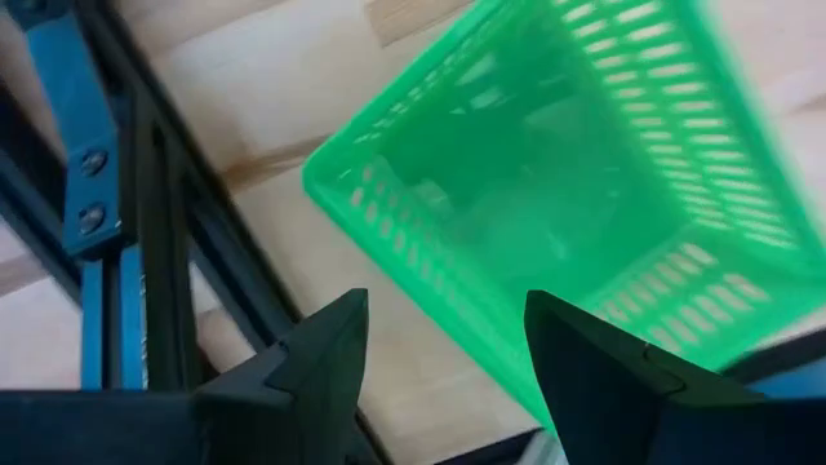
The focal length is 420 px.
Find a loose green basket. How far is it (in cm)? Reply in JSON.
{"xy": [581, 194], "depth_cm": 18.4}
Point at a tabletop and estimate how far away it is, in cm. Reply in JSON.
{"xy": [323, 78], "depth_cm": 16.3}
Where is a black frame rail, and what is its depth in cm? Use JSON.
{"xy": [168, 220], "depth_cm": 13.3}
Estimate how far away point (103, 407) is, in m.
0.034
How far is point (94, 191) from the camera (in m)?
0.118
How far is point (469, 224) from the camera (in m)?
0.187
